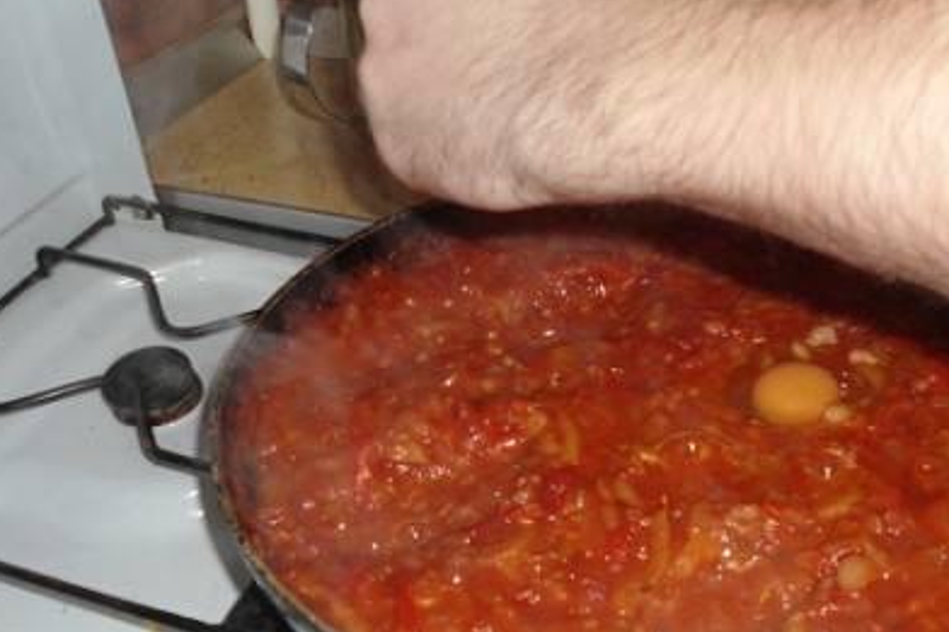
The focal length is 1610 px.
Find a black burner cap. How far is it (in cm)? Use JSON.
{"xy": [151, 386], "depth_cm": 67.8}
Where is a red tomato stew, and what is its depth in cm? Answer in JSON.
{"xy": [640, 466], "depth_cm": 59.9}
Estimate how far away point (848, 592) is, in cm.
55.3
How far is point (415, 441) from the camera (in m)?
0.605
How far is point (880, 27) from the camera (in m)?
0.461
